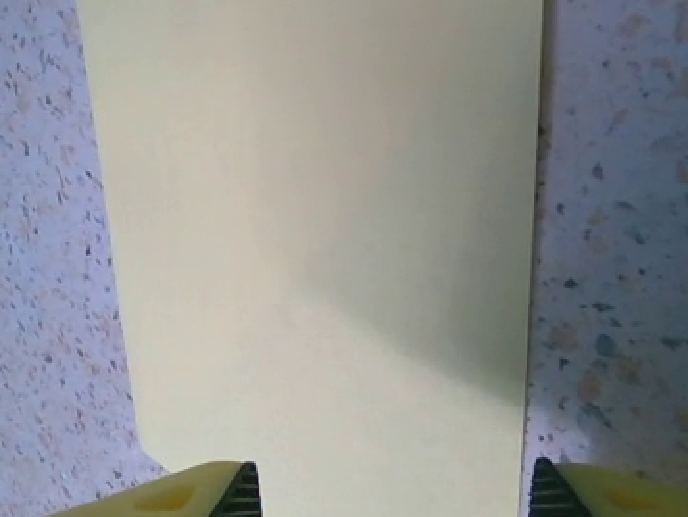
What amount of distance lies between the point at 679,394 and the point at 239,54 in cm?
8.3

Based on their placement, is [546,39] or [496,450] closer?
[546,39]

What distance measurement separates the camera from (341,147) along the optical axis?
11.3 cm

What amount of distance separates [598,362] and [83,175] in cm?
12.3

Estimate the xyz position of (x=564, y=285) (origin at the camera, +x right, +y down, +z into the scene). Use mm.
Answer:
(27, 3, 93)

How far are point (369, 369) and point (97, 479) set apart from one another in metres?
0.121

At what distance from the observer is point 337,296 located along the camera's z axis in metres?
0.122

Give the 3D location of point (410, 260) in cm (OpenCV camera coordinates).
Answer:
(1.0, 0.0, 10.9)

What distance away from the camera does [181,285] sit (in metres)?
0.154

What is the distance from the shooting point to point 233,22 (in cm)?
12.2

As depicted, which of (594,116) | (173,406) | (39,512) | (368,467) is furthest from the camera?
(39,512)

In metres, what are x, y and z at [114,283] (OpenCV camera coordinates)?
(-0.052, 0.005, 0.173)

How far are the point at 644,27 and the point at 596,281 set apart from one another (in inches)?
1.18

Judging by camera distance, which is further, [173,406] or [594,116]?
[173,406]

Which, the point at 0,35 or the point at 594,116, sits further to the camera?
the point at 0,35

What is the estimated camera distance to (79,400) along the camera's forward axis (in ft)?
0.667

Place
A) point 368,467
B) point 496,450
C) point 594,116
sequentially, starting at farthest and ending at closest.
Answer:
point 368,467 → point 496,450 → point 594,116

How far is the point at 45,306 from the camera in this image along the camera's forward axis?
20.3cm

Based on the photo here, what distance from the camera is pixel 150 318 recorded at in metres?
0.166

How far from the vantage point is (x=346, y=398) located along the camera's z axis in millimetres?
128

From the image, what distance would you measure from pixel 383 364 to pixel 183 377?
0.060m

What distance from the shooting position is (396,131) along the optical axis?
10.4 cm

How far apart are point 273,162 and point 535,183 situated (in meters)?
0.048
